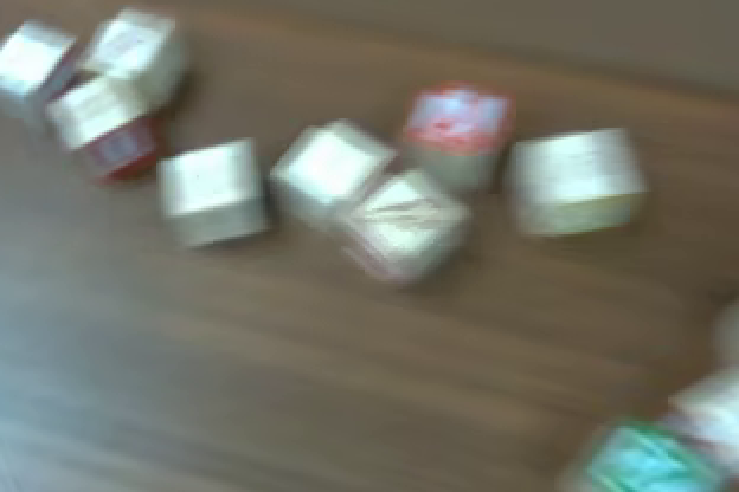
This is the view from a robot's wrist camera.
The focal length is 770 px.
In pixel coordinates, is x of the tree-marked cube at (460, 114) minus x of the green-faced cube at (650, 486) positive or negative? negative
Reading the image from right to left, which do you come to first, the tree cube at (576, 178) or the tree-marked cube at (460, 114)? the tree cube
